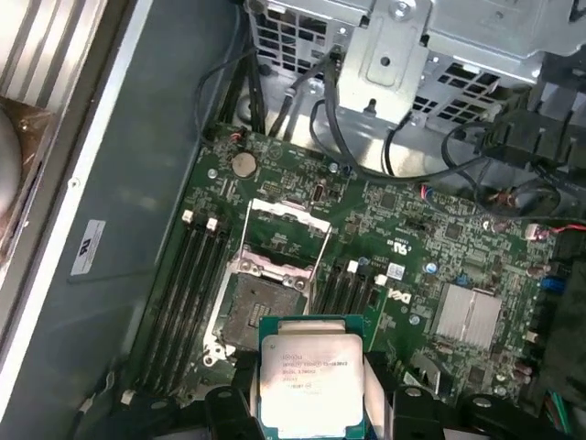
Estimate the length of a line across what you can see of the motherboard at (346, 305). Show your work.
Actual size ≈ 31.4 cm
Opposite edges: (165, 251), (537, 364)
Size in the image = √((537 - 165)² + (364 - 251)²) = 389 px
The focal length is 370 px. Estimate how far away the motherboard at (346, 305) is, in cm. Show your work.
Distance from the camera = focal length · actual size / size in the image = 370 · 31.4 / 389 = 29.9 cm
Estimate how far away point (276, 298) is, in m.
0.293
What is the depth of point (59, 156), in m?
0.152
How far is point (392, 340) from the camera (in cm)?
29.3
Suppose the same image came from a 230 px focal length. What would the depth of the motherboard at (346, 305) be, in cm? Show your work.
Distance from the camera = focal length · actual size / size in the image = 230 · 31.4 / 389 = 18.6 cm
